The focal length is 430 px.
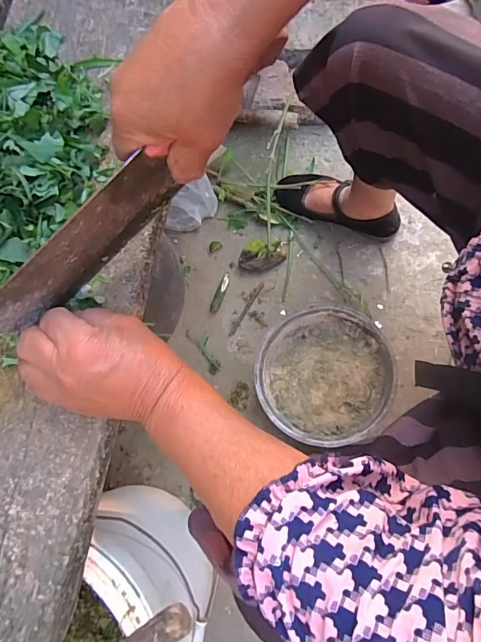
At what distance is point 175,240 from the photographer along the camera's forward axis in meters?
0.855

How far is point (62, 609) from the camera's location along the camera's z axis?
352 millimetres

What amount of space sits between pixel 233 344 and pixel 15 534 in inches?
19.39

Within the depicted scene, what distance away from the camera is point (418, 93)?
1.231 ft

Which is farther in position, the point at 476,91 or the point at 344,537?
the point at 476,91

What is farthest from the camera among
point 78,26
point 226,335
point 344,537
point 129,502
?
point 226,335

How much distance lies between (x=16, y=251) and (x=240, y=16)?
27.8cm

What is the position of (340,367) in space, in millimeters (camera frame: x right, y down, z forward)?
(168, 73, 712)

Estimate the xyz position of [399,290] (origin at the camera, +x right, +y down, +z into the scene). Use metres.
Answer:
(0.295, -0.060, 0.781)

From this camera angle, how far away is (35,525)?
1.170 feet

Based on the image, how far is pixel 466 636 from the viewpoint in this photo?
17.9 cm

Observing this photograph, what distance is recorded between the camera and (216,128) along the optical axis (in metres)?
0.257

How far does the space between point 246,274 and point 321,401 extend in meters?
0.280

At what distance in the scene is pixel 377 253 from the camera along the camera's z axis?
801 millimetres

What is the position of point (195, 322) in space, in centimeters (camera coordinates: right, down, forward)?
(-8.2, -0.1, 82.0)

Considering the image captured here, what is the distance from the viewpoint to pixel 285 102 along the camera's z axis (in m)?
0.822

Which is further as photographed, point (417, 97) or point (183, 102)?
point (417, 97)

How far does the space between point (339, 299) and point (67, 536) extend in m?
0.582

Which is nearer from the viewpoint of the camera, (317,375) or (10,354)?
(10,354)

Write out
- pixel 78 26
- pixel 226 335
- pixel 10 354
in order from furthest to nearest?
pixel 226 335, pixel 78 26, pixel 10 354

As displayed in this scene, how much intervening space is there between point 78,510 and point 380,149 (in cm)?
44.1

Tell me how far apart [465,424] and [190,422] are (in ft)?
0.814

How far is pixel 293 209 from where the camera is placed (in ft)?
2.672
